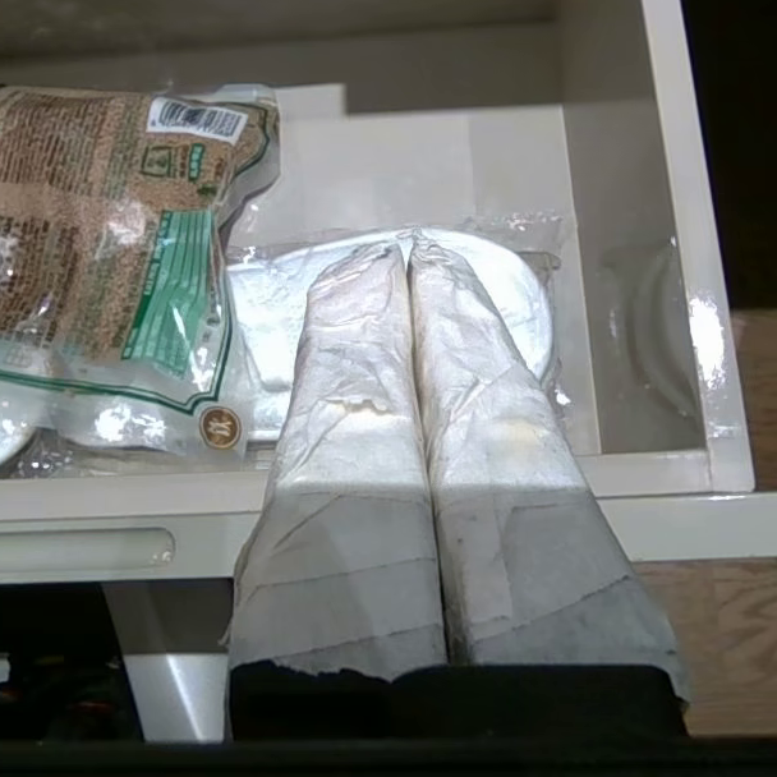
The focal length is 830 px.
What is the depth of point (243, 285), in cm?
44.7
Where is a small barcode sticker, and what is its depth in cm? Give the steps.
Pixel: (179, 116)
Edges: (148, 113), (244, 127)
Size in the image = √((244 - 148)² + (127 - 113)²) = 97 px
Physical size ≈ 5.6 cm
Distance from the camera = focal length × physical size / size in the image = 830 × 5.6 / 97 = 47.9 cm
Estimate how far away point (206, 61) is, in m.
0.527
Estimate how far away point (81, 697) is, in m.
0.587
